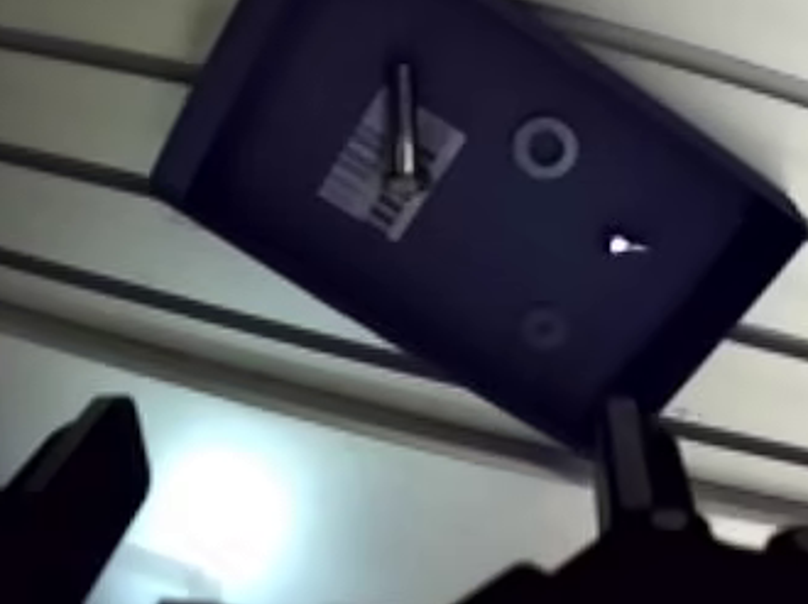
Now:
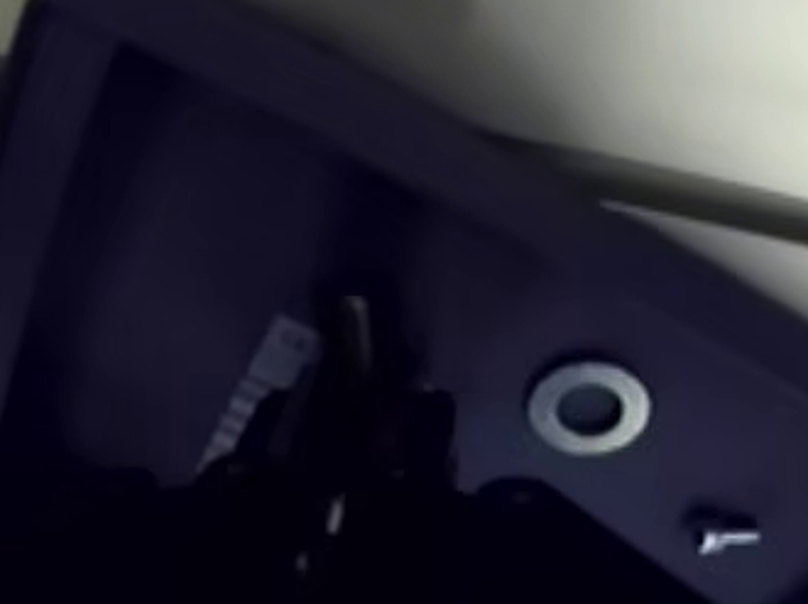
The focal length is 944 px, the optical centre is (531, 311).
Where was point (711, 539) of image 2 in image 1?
[616, 243]
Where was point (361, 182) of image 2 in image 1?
[436, 12]
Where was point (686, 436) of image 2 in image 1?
[603, 174]
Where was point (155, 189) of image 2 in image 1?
[329, 12]
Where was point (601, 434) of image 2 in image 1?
[551, 164]
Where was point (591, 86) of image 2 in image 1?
out of view
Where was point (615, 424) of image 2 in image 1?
[559, 159]
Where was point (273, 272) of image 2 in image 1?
[385, 60]
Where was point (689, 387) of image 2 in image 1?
[604, 138]
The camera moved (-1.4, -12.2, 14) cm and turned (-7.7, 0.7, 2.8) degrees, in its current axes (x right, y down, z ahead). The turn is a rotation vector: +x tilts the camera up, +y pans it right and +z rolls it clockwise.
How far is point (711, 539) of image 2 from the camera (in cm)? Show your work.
Match in image 1: (616, 243)
Lens distortion: too large to triangulate
Estimated depth ≈ 19.7 cm
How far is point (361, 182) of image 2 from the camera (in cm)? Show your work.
Match in image 1: (436, 12)
Lens distortion: too large to triangulate
Estimated depth ≈ 15.9 cm
